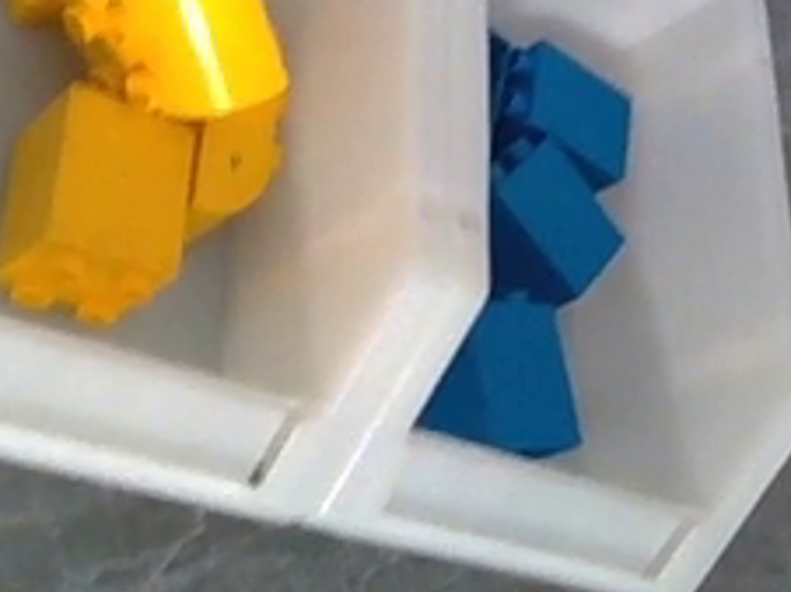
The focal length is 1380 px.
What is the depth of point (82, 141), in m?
0.30
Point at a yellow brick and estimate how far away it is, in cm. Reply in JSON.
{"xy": [103, 166], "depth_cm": 30.2}
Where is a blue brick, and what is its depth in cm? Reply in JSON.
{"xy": [561, 99], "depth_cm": 40.7}
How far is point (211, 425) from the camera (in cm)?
28.5
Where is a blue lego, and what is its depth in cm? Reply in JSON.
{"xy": [554, 236], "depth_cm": 38.2}
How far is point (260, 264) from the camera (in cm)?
33.8
